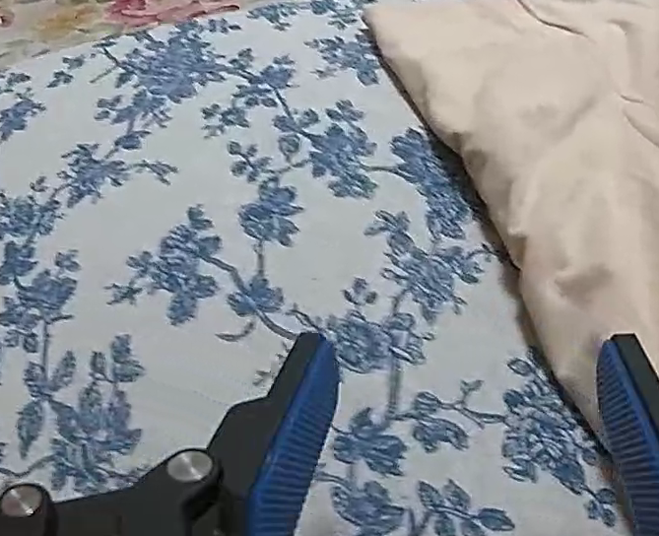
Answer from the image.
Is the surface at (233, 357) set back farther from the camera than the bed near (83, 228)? Nope.
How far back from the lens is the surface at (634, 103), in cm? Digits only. 26.3
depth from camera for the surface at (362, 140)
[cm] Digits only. 25.9
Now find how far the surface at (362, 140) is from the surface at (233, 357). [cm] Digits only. 11.8
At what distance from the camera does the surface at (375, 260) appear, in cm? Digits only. 21.2
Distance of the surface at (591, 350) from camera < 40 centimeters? Yep.
